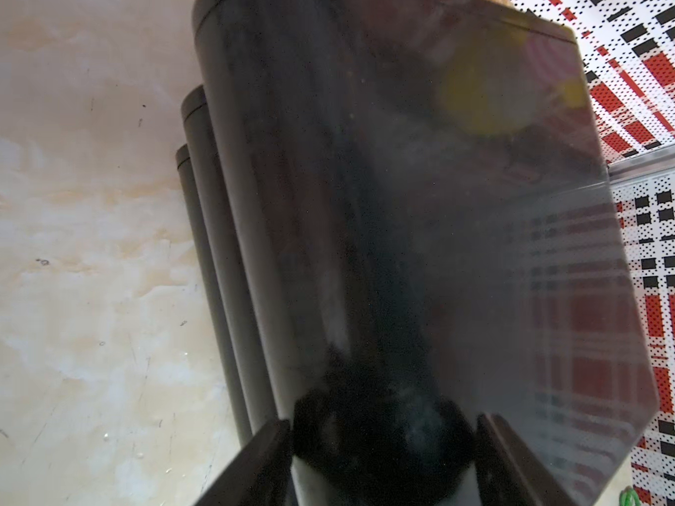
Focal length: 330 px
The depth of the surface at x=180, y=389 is 9in.
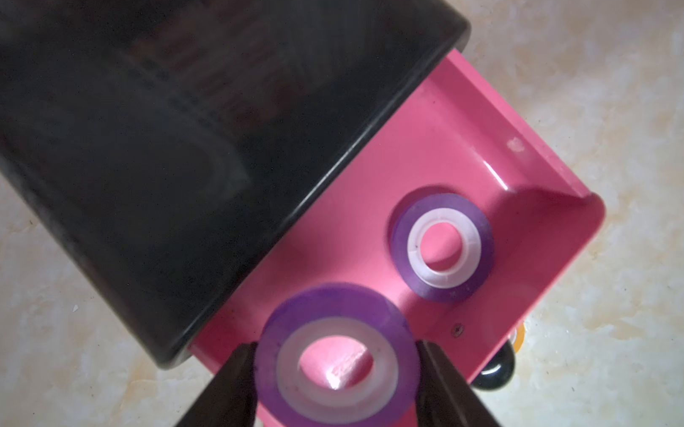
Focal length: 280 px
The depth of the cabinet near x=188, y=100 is 4in.
